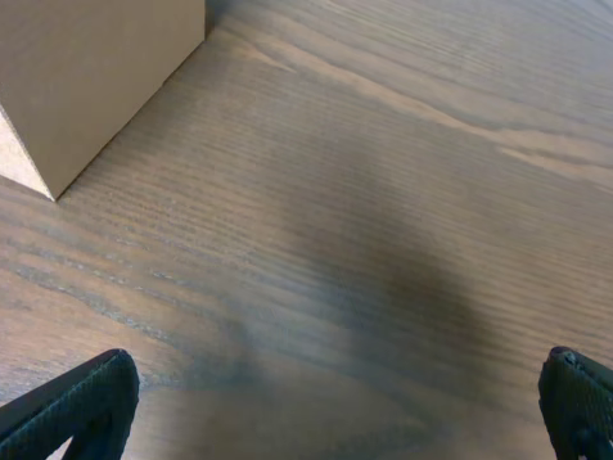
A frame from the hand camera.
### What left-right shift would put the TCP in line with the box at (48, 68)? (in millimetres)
left: 105

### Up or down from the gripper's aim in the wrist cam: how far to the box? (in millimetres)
up: 62

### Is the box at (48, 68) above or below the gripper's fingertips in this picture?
above

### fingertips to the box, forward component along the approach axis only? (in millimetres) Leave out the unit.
89

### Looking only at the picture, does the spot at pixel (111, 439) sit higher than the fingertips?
no

